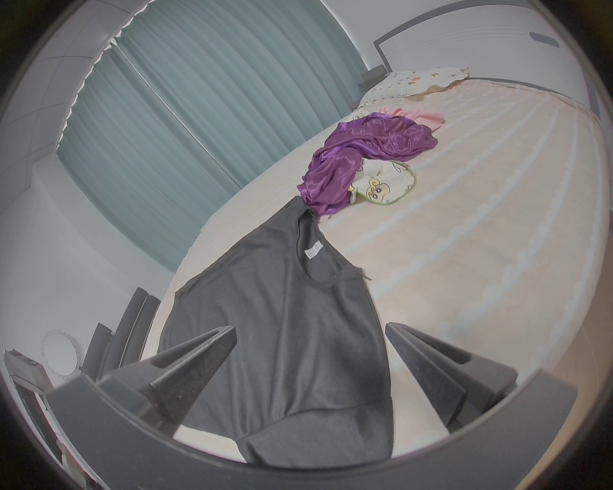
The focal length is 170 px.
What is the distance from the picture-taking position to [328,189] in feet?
0.928

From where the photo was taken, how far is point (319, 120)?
129.4 centimetres

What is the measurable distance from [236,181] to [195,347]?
170.5cm

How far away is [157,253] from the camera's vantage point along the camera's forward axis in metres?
1.762

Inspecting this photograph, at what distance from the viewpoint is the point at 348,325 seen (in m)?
0.153

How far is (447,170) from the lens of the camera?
0.206 m

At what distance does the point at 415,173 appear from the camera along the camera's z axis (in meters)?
0.245

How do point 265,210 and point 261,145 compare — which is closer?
point 265,210

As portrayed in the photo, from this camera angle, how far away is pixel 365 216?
9.99 inches

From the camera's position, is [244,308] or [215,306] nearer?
[244,308]

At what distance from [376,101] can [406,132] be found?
0.914 m

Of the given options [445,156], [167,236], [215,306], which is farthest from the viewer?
[167,236]

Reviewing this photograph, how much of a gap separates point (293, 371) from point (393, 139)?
430 mm

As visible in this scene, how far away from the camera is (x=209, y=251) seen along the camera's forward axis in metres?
0.627

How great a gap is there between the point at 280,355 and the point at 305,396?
0.053 meters

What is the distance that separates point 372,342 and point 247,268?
10.97 inches

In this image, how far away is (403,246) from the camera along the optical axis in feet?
0.601

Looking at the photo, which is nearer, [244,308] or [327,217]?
[244,308]

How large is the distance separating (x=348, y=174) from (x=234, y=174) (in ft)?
5.005

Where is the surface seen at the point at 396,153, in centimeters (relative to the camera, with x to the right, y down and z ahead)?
(18.2, -18.4, 28.2)

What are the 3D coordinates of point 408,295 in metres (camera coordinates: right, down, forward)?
(0.102, 0.050, 0.144)

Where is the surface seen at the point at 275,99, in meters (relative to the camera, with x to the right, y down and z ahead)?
(-0.262, -1.247, 1.121)

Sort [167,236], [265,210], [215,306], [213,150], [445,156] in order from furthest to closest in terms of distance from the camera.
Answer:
[167,236] > [213,150] > [265,210] > [215,306] > [445,156]
